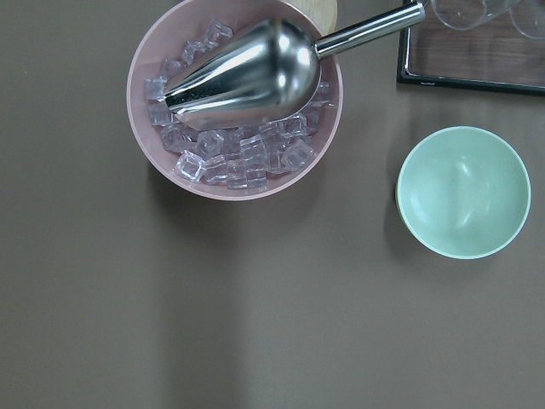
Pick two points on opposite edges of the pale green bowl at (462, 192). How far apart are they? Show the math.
Physical size ~ 13.3 cm
Opposite edges: (417, 146), (511, 239)
Size in pixels = sqrt((511 - 417)**2 + (239 - 146)**2) = 132 px
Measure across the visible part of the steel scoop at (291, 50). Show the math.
Physical size ~ 7.3 cm
Opposite edges: (270, 18), (316, 87)
Size in pixels = sqrt((316 - 270)**2 + (87 - 18)**2) = 83 px
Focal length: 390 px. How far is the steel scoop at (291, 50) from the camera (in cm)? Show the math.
Distance = focal length * physical size / size in pixels = 390 * 7.3 / 83 = 34.3 cm
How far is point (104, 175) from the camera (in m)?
0.45
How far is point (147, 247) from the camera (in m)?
0.45
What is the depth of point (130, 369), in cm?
44.1
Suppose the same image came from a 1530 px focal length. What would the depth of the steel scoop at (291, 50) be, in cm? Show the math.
Distance = focal length * physical size / size in pixels = 1530 * 7.3 / 83 = 134.6 cm
